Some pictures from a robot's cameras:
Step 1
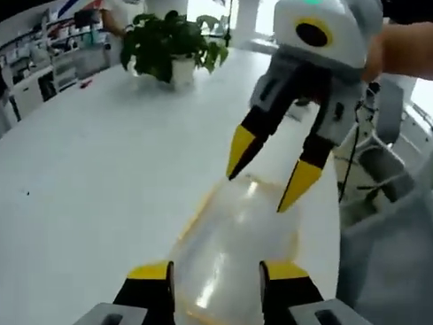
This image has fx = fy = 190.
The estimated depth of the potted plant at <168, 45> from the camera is 47.7 cm.
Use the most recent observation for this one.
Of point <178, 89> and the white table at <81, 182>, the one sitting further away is point <178, 89>.
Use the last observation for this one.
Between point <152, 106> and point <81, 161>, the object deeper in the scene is point <152, 106>.
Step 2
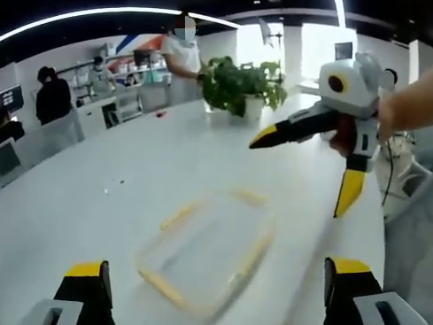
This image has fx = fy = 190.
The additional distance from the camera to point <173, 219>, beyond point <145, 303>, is 13.9 cm.
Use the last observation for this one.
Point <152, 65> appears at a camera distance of 361.6 cm.
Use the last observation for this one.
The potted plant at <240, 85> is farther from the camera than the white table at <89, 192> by 26.7 cm.
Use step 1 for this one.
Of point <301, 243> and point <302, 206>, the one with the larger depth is point <302, 206>.
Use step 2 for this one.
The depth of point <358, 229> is 25.9 cm.
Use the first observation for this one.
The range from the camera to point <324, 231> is 25.8 cm.
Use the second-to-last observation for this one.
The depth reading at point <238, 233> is 25.2 cm.
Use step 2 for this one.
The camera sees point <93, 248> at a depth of 25.4 cm.
